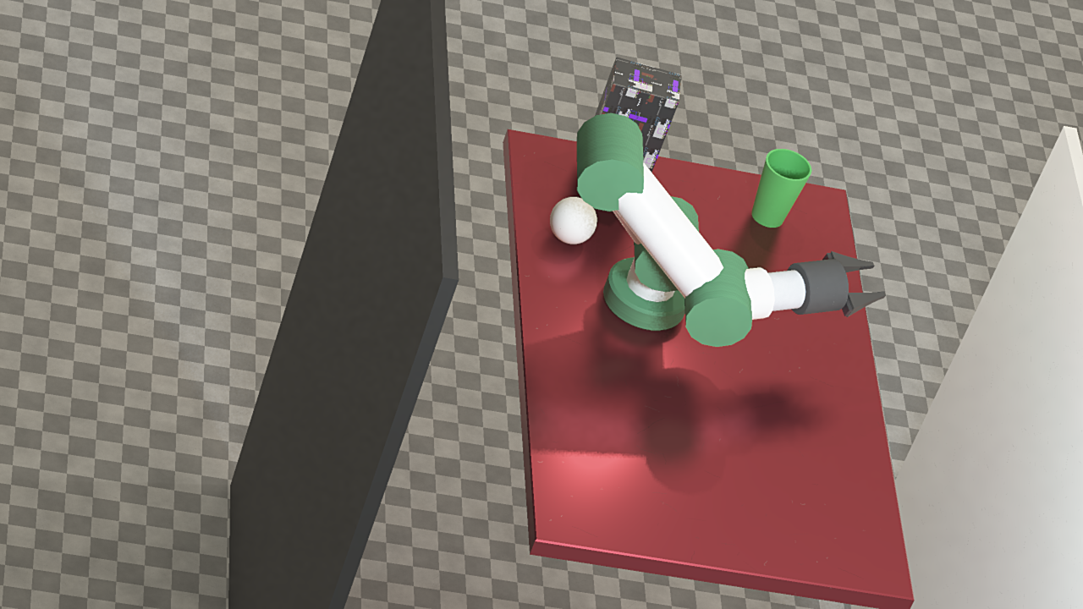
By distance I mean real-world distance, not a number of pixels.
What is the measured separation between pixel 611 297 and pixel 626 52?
1.92 meters

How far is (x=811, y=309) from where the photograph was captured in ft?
17.09

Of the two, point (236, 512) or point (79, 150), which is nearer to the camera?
point (236, 512)

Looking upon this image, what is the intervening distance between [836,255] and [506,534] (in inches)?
41.10

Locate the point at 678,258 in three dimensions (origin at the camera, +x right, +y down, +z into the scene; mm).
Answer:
(186, -63, 5120)

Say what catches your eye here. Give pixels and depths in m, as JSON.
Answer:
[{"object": "ball", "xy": [573, 220], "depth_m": 5.308}]

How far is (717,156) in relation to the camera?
696.1 cm

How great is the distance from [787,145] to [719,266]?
193.2 cm

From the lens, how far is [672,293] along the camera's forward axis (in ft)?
17.28

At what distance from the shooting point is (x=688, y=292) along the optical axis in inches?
202.32

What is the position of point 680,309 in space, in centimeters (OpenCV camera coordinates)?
(19.5, 0.8, 526.2)

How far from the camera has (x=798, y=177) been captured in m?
5.49

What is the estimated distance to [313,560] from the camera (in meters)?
5.12

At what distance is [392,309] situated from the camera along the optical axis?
4.86m

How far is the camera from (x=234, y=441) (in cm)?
607.1

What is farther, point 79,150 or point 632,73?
point 79,150

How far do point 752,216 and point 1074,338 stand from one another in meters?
0.50

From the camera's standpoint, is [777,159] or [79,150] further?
[79,150]
